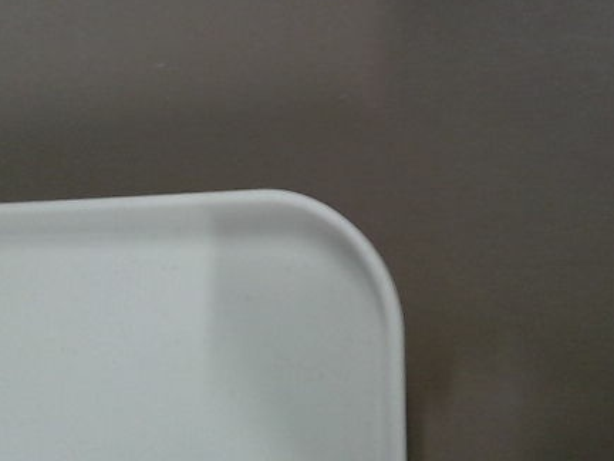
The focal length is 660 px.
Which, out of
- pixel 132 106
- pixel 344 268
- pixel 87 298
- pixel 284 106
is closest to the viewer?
pixel 344 268

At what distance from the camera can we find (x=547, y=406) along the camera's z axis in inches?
7.81

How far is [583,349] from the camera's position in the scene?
194 millimetres

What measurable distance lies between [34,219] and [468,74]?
0.476ft

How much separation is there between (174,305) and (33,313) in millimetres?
48

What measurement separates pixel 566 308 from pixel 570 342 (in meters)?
0.010

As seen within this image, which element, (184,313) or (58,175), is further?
(58,175)

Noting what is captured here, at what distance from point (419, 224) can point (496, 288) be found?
0.032m

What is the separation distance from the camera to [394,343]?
17.0cm

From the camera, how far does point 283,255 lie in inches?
7.51

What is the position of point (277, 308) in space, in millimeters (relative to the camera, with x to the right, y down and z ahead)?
(-8, 22, 190)

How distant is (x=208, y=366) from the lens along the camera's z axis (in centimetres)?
19.4

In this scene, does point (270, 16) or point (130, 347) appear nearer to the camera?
point (130, 347)

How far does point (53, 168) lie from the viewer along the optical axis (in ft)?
0.926

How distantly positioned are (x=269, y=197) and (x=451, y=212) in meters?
0.064

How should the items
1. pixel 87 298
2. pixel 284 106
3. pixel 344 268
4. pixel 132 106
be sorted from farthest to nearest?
pixel 132 106 → pixel 284 106 → pixel 87 298 → pixel 344 268

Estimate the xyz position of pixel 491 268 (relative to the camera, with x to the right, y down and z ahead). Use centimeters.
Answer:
(5.8, 1.2, 20.6)

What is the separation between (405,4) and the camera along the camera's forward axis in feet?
0.720

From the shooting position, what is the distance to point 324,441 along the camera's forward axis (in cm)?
18.2

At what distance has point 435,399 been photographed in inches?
8.38

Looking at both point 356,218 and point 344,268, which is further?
point 356,218

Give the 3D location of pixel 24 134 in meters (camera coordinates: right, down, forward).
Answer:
(-0.122, -0.042, 0.289)

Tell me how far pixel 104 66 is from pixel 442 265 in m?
0.161
